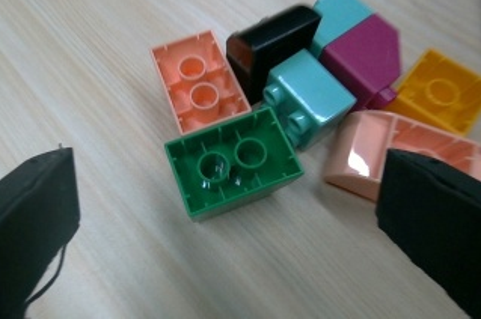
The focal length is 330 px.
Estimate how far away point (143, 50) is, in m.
0.183
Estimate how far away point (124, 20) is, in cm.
19.2
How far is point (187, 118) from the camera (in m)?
0.144
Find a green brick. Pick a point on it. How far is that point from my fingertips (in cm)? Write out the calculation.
Where the fingertips would meet: pixel (224, 157), depth ≈ 11.2 cm
Green brick: pixel (232, 160), depth ≈ 13.3 cm
Ahead = object depth - fingertip depth = 13.3 - 11.2 = 2.1 cm
Right of the fingertips ≈ 0.5 cm
Down from the fingertips ≈ 0.2 cm
Total distance = √(ahead² + right² + down²) = √(2.1² + 0.5² + 0.2²) = 2.2 cm
